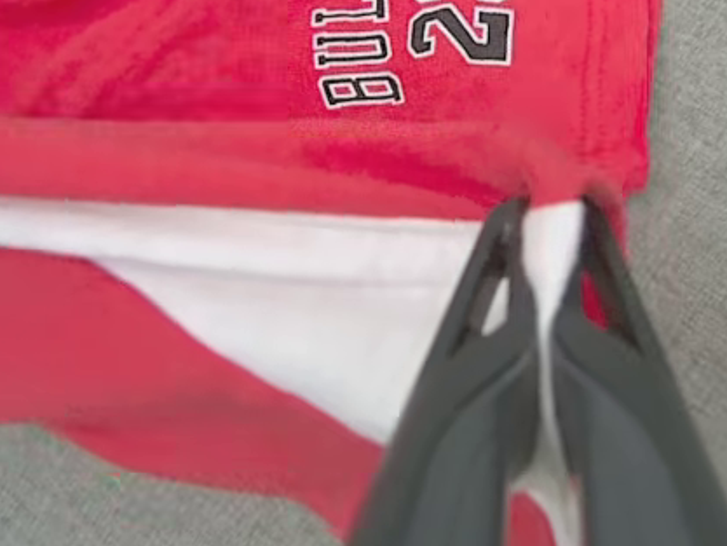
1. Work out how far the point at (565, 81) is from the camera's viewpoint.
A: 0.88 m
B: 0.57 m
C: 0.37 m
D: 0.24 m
D
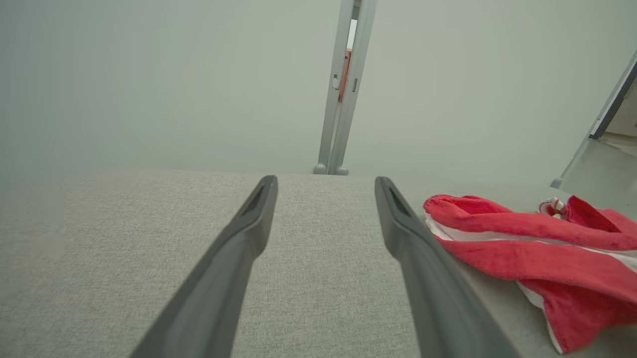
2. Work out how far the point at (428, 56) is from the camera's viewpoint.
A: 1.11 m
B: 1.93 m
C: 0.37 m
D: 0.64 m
D
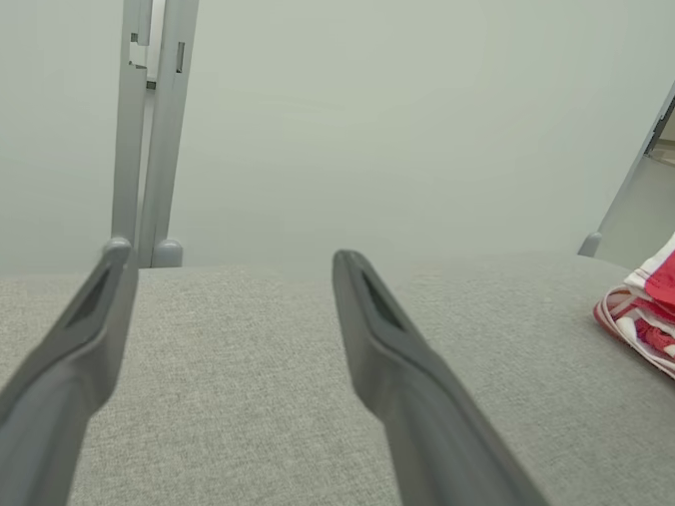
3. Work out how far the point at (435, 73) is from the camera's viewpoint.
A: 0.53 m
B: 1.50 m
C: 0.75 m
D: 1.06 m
C
